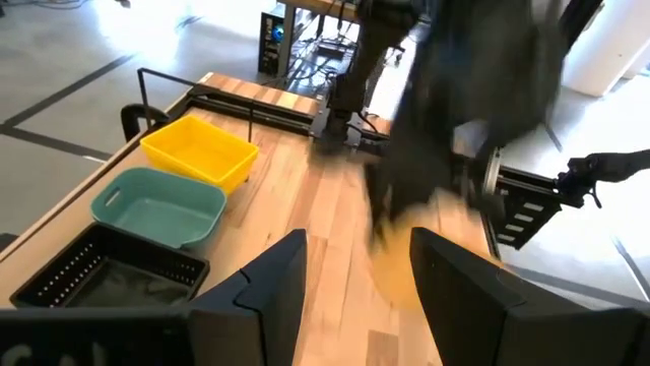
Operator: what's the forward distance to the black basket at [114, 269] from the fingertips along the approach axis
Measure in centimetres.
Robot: Approx. 27.2 cm.
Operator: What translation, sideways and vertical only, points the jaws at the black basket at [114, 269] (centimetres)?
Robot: Left: 29.6 cm and down: 19.7 cm.
